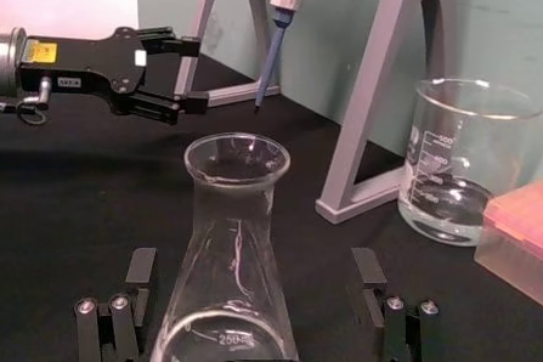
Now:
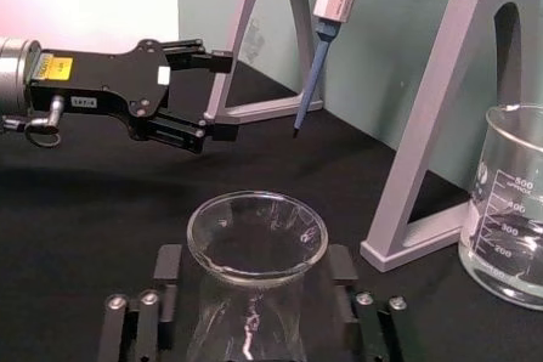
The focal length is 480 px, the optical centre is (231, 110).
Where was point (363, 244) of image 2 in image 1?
[318, 202]
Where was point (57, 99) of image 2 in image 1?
[45, 79]
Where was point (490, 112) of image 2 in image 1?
[419, 84]
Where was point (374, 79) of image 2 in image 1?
[324, 64]
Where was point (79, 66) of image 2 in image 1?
[63, 50]
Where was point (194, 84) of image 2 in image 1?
[158, 74]
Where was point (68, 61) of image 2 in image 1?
[53, 46]
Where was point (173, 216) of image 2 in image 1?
[150, 188]
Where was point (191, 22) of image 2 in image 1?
[150, 17]
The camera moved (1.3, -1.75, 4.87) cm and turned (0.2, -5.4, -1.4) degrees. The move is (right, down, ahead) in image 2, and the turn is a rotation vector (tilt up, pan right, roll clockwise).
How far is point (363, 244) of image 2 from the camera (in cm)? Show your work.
In image 1: (318, 202)
Lens distortion: small
Without the rotation = (318, 202) rotated by (-0.2, 5.4, 1.4) degrees = (363, 208)
Shift in y = 208 - 244 = -36 px
Pixels from centre = 208 - 110 = 98 px
Depth = (focal length * move down - pixels from centre * move ahead) / shift = (480 * (-1.75) - 98 * 4.87) / (-36) = (-840 - 477.26) / (-36) = -1317.26 / (-36) = 36.6 cm
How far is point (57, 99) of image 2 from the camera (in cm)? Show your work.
In image 1: (45, 79)
Lens distortion: small
Without the rotation = (45, 79) rotated by (-0.2, 5.4, 1.4) degrees = (96, 78)
Shift in x = 96 - 57 = 39 px
Pixels from centre = 96 - 231 = -135 px
Depth = (focal length * move right - pixels from centre * move ahead) / shift = (480 * 1.3 - (-135) * 4.87) / 39 = (624 - (-657.45)) / 39 = 1281.45 / 39 = 32.9 cm
